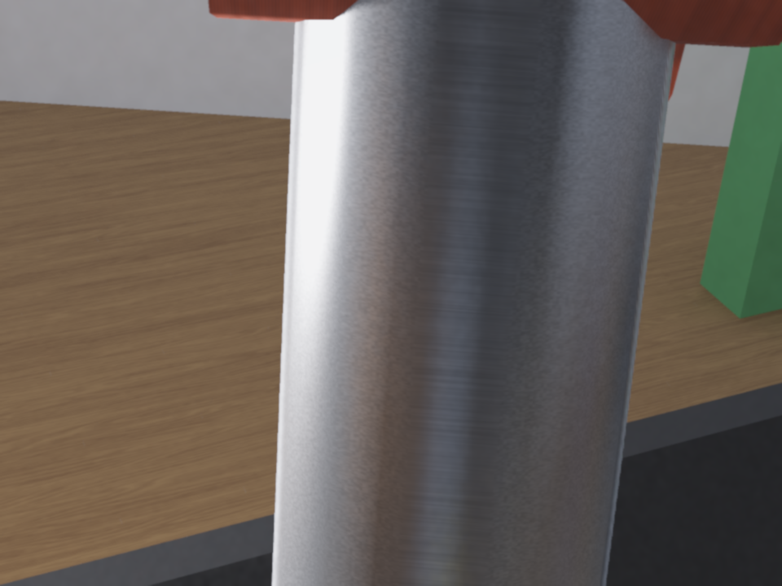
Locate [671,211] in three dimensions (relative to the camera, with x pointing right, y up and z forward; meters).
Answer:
(0.525, 0.153, 2.863)

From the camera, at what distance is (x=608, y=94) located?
0.310m

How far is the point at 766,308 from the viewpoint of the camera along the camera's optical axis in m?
2.578

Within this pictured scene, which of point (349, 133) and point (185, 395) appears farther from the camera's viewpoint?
point (185, 395)

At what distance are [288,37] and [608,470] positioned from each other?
8.831 feet

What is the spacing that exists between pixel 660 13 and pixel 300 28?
78 mm

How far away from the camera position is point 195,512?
6.792ft

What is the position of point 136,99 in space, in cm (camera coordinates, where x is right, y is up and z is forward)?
(-50.8, 38.6, 305.4)

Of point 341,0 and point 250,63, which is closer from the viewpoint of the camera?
point 341,0

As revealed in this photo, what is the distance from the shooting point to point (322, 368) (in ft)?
1.116

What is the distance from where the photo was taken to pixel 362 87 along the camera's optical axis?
1.023 feet

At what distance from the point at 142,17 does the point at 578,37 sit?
274.9cm

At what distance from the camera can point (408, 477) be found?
1.096 ft

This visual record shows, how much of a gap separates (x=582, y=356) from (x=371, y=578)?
0.231 ft

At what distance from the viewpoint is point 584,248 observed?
12.63 inches

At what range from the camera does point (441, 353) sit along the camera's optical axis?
32.3 centimetres

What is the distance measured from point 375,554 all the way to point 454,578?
19 mm

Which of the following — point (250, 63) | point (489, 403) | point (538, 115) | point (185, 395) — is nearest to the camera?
point (538, 115)

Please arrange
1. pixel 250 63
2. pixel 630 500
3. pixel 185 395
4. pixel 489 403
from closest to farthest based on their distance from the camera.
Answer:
1. pixel 489 403
2. pixel 630 500
3. pixel 185 395
4. pixel 250 63

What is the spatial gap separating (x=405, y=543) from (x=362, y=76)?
0.104 meters

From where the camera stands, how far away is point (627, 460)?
2.117 ft

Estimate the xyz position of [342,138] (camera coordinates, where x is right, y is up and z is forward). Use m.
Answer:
(-0.010, 0.032, 0.319)
